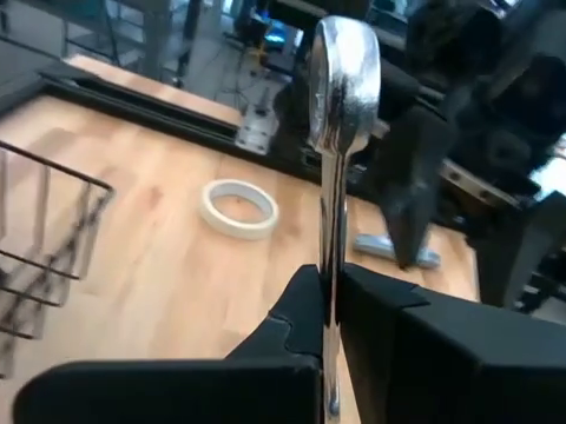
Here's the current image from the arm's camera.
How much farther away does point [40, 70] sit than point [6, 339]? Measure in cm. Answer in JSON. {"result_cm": 29.9}
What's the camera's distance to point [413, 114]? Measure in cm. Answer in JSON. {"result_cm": 18.9}
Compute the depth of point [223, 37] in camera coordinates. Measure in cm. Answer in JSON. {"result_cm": 343.5}
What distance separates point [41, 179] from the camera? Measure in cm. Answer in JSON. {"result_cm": 43.5}
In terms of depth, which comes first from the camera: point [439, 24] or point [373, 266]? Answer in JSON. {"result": "point [439, 24]"}
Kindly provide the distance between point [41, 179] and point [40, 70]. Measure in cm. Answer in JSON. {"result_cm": 25.7}
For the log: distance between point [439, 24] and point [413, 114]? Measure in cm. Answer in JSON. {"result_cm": 13.3}
